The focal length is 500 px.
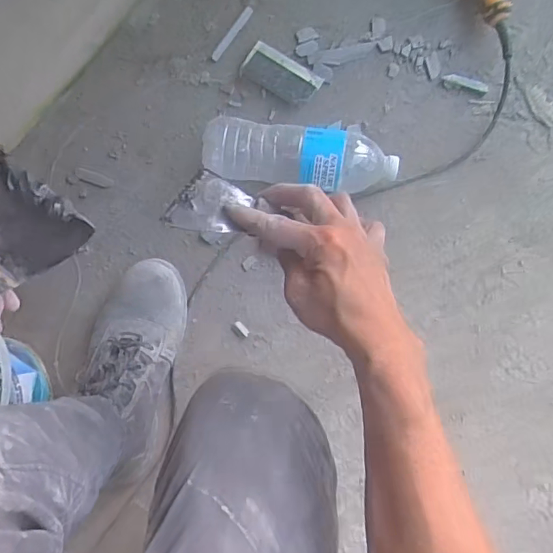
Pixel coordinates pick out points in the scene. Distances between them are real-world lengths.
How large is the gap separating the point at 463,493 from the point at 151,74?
671mm

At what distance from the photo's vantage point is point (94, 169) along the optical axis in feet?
2.351

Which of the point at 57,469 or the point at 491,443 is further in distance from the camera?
the point at 491,443

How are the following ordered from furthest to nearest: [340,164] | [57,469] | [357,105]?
[357,105]
[340,164]
[57,469]

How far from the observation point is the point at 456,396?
65.3 cm

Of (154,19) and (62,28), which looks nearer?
(62,28)

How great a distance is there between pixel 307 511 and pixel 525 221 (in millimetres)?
496

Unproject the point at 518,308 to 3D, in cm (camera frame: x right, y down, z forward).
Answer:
(32.3, 4.2, 66.0)

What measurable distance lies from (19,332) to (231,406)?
0.426 m

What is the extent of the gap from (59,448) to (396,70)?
2.090ft

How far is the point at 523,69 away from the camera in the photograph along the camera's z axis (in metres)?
0.707

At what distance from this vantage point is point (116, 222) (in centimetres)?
70.1

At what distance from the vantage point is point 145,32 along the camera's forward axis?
0.733m

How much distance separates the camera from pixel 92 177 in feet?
2.347

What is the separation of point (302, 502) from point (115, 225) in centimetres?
46.9

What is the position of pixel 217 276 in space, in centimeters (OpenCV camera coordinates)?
(-8.2, 0.0, 68.6)

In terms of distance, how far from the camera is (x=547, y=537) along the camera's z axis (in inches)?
24.75

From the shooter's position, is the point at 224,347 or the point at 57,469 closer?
the point at 57,469

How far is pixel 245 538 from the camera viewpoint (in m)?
0.364

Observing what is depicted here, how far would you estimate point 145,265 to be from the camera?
2.122 feet

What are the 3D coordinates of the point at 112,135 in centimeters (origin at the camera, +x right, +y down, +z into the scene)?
(-23.8, -20.4, 72.3)

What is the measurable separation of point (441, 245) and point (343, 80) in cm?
27.1

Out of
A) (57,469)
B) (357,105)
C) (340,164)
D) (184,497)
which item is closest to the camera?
(57,469)
